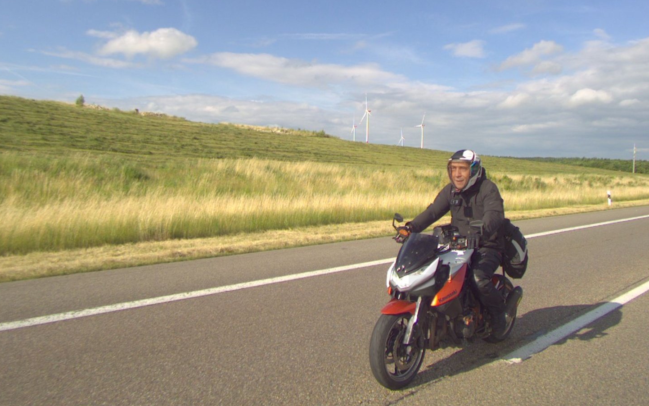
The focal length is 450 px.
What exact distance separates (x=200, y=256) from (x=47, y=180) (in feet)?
45.4

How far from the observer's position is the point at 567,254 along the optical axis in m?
9.26

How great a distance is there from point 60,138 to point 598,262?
37.9 m

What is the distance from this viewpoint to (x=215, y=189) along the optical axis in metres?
22.2

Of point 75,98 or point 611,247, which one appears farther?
point 75,98

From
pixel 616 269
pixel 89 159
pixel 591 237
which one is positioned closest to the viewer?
pixel 616 269

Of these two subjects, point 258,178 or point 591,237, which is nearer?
point 591,237

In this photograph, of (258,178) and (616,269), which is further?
(258,178)

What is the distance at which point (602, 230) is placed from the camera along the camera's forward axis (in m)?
13.9

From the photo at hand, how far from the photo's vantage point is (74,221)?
36.8 ft

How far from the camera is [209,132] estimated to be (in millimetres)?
61457

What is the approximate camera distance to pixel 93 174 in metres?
23.4

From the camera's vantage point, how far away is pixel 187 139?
4902 centimetres

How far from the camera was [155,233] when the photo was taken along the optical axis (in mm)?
11812

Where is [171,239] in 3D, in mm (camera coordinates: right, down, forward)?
(-4038, 930, 11718)

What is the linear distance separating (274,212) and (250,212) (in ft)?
2.71

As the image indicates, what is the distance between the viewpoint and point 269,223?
1431 cm

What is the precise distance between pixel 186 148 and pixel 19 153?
1667 centimetres

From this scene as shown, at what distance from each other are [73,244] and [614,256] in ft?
38.7

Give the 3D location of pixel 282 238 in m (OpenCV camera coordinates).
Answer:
(-1.14, 0.92, 12.12)

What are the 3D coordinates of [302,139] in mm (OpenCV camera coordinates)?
(-3811, -10489, 76194)

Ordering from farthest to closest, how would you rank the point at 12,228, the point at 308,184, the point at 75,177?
the point at 308,184 > the point at 75,177 > the point at 12,228

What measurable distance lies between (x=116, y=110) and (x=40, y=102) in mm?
14589
